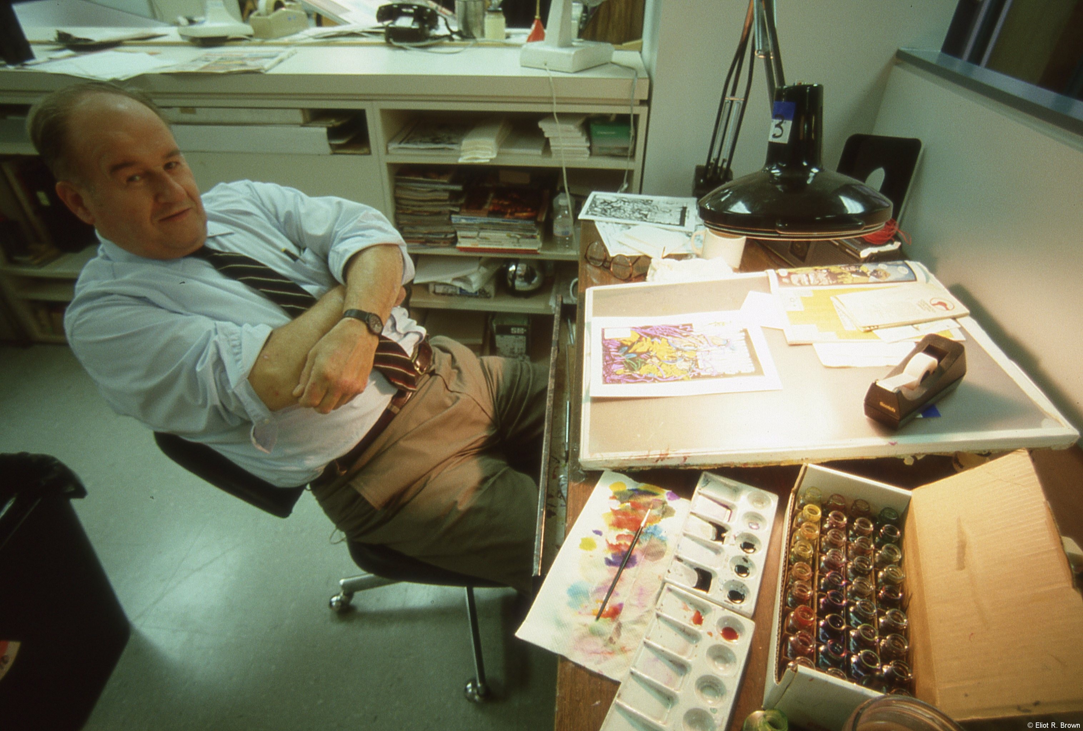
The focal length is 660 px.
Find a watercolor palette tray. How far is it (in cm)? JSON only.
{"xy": [724, 542], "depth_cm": 77.9}
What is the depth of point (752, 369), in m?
0.969
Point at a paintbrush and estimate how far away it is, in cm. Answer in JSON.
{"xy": [625, 560], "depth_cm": 77.6}
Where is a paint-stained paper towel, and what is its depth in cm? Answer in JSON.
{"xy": [598, 571], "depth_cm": 77.3}
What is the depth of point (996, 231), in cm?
112.2
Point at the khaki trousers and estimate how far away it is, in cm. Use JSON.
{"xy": [453, 469], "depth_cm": 119.9}
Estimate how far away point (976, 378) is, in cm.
92.5
